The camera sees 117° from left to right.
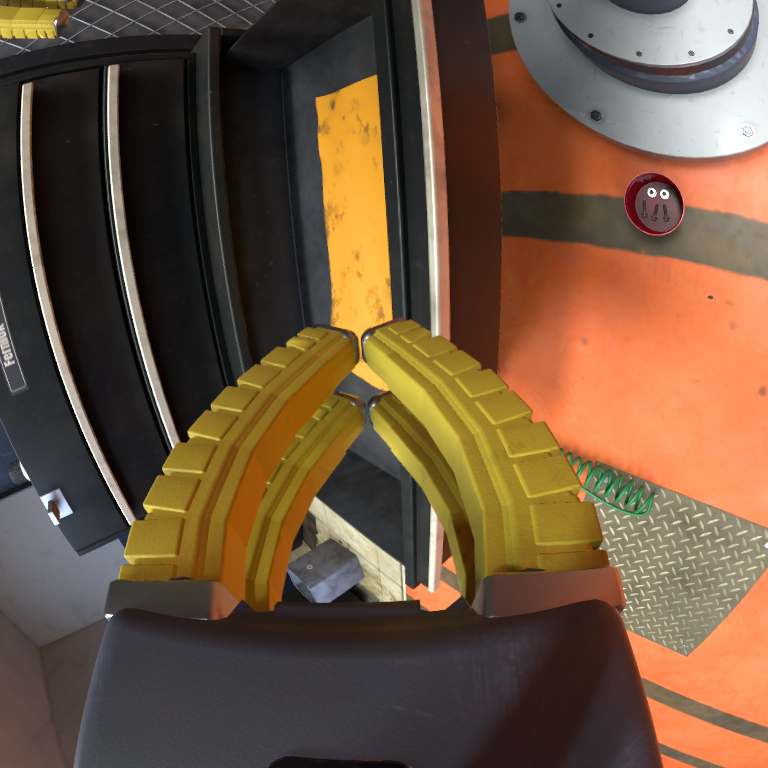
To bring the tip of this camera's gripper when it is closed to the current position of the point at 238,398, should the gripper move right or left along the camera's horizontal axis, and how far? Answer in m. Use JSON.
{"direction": "left", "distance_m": 0.033}

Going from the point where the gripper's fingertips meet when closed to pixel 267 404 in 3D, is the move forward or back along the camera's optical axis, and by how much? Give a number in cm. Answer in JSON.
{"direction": "back", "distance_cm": 4.7}

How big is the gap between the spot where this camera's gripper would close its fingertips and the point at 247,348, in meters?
0.278

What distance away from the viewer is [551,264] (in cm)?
63.3

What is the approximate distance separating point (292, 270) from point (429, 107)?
337mm

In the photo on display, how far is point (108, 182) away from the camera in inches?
9.95

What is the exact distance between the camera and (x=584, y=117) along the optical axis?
1.431 ft

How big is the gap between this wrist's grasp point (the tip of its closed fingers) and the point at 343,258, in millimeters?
273

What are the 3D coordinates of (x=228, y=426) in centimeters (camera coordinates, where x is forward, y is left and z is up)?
(9.1, 4.0, -1.1)

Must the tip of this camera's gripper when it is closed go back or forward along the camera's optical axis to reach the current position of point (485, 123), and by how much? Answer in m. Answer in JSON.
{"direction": "forward", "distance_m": 0.061}

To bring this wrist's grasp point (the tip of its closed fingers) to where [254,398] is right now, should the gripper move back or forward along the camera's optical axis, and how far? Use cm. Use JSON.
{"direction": "back", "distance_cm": 4.6}

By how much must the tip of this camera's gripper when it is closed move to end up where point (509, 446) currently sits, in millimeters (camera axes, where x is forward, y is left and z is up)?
(-67, -36, -17)

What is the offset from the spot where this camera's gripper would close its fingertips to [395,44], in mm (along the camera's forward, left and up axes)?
(-4, -14, 177)

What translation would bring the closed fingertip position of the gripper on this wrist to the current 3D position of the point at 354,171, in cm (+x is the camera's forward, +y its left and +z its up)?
(17.9, 2.1, 20.3)

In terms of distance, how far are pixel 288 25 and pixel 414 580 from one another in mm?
535

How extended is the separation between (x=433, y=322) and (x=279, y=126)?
0.366 m

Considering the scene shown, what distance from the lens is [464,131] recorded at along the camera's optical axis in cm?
19.6

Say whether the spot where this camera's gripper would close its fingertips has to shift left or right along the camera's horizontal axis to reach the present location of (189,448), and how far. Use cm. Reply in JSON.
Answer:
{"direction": "left", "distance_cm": 4.1}

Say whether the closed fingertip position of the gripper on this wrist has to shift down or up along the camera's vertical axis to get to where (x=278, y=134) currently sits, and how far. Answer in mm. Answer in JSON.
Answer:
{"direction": "up", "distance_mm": 301}

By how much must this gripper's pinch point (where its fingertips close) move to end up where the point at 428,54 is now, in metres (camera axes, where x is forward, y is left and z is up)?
(-0.012, -0.030, 0.159)
